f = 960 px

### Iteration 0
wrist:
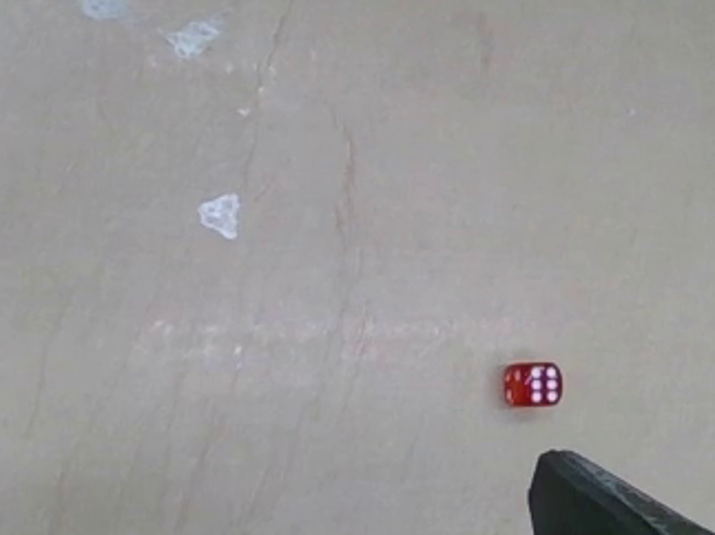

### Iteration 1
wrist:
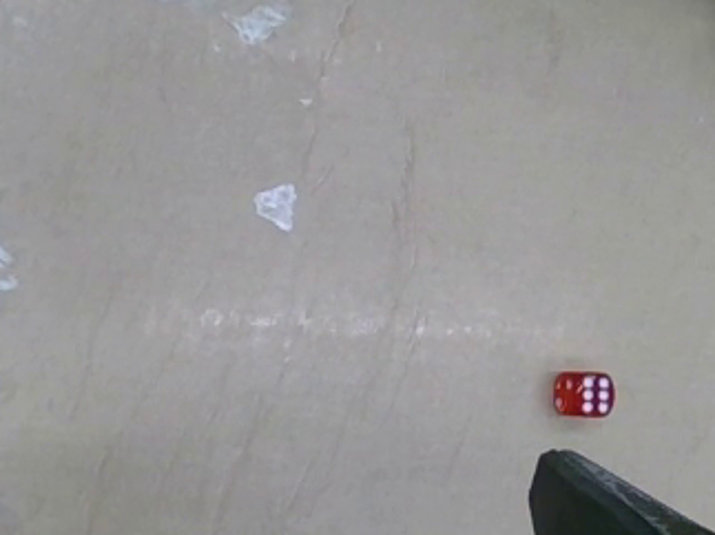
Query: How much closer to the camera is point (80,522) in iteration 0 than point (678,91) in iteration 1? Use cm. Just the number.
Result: 8.6
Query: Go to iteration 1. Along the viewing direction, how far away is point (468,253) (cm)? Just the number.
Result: 38.3

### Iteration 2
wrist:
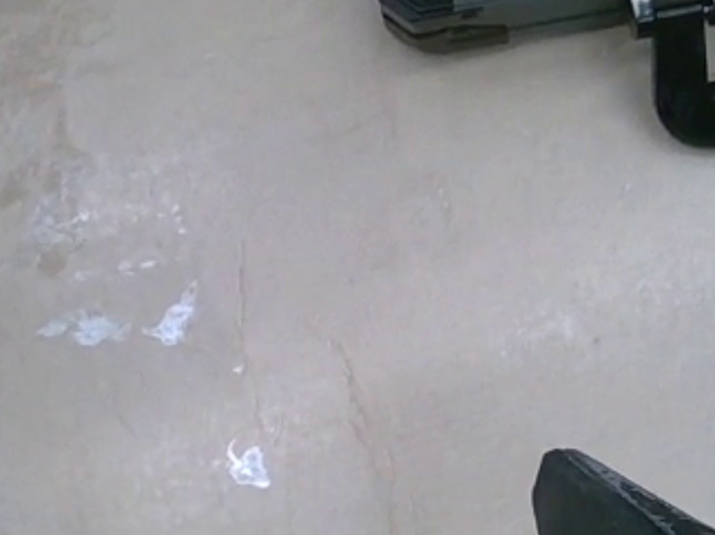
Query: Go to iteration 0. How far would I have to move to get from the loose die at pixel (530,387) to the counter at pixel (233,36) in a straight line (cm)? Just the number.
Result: 18.2
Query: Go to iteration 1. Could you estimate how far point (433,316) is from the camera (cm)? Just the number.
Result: 37.7
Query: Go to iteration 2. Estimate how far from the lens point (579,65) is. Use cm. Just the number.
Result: 40.2
